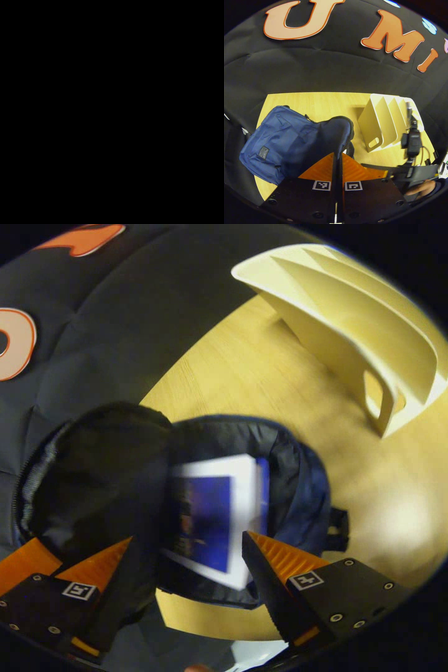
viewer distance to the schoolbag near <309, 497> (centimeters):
21.1
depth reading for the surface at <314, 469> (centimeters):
22.0
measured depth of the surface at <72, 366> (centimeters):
31.0
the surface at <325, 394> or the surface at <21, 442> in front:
surface at <325, 394>
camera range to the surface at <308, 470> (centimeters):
22.1
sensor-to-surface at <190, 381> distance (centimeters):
43.1
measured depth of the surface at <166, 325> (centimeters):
39.1
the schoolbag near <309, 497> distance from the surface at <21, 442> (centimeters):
63.5
